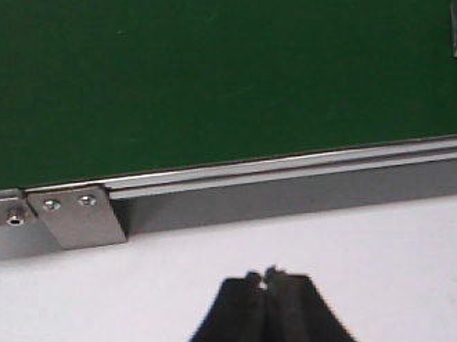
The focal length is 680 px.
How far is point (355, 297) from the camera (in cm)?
34.9
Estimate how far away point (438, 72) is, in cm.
32.7
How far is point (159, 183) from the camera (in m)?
0.31
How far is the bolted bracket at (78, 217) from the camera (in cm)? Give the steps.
Real size ≈ 3.5 cm
Edges: (40, 221), (116, 214)
Apparent size = √((116 - 40)² + (221 - 214)²) = 76 px
Distance from the camera = focal length · real size / apparent size = 680 · 3.5 / 76 = 31.3 cm
